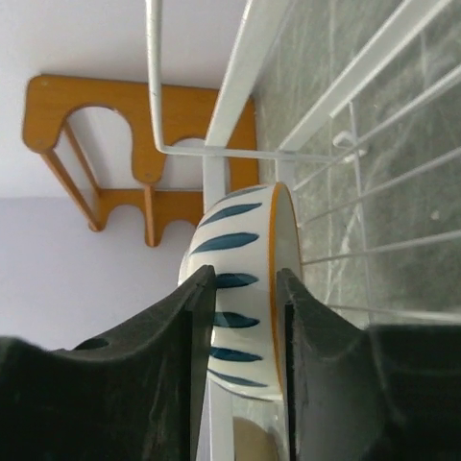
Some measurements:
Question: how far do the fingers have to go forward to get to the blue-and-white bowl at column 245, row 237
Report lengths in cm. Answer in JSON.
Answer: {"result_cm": 1.5}

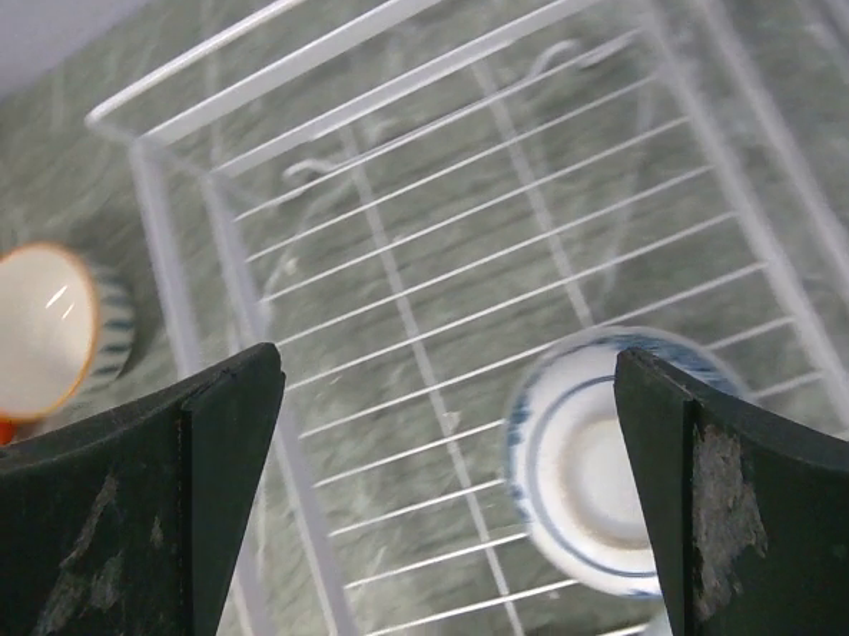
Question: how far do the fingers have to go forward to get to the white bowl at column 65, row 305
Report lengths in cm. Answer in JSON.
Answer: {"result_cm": 15.2}

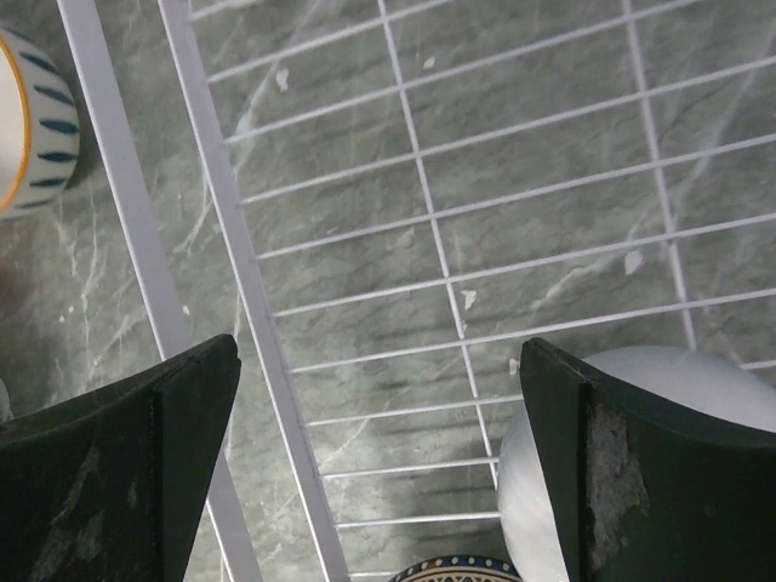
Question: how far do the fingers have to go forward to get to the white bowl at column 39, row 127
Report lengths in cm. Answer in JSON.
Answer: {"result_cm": 12.2}

